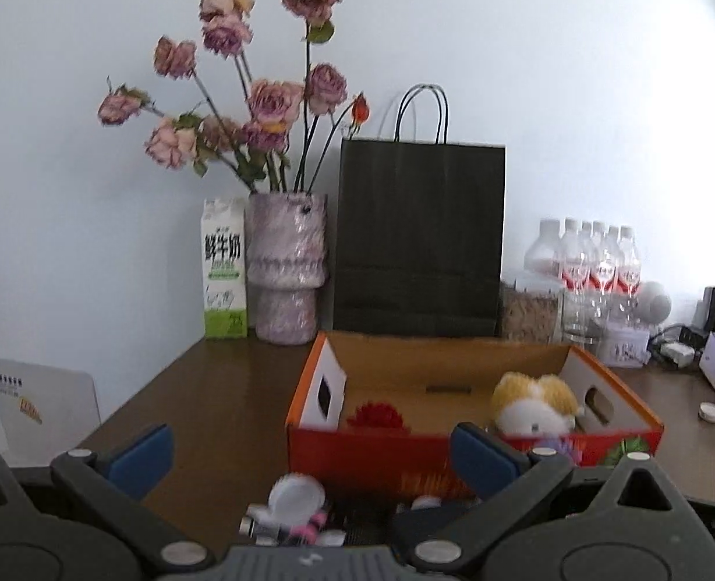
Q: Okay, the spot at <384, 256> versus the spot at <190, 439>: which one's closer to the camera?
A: spot at <190, 439>
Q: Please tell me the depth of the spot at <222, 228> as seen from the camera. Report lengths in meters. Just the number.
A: 0.678
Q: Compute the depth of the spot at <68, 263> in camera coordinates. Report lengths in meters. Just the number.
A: 0.810
